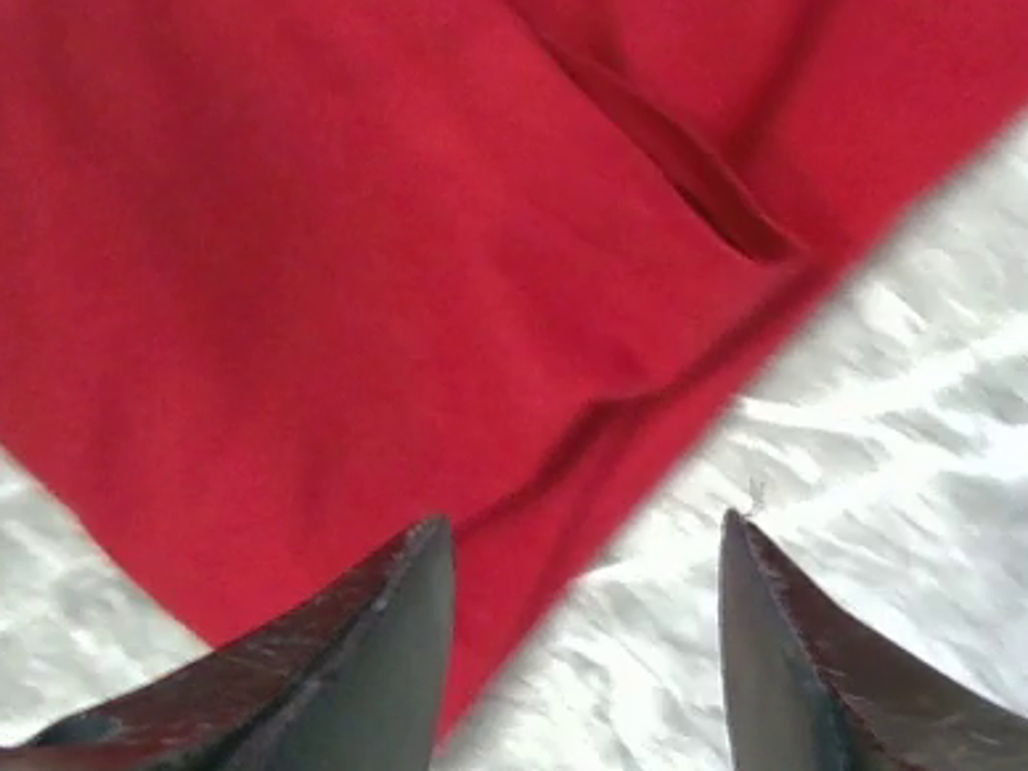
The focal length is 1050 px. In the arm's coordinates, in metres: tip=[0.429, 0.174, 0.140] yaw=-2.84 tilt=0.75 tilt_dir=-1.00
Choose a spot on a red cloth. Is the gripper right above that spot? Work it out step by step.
Red cloth: pixel (382, 147)
Spot straight below the gripper: (719, 412)
Gap right in the image ≈ -0.089 m
Gap up in the image ≈ 0.067 m
Image right, in the arm's axes = (cos(yaw), sin(yaw)) = (cos(-2.84), sin(-2.84)) = (-0.955, -0.297)
Image up, in the arm's axes = (-sin(yaw), cos(yaw)) = (0.297, -0.955)
Move = gap right × image right + gap up × image up = -0.089 × (-0.955, -0.297) + 0.067 × (0.297, -0.955) = (0.105, -0.038) m
Target = tip + move = (0.429, 0.174) + (0.105, -0.038) = (0.534, 0.136) m
Length of the move = √(0.105² + (-0.038)²) = 0.112 m
Lined up (within 0.02 m)? 0.112 ≥ 0.02, so no
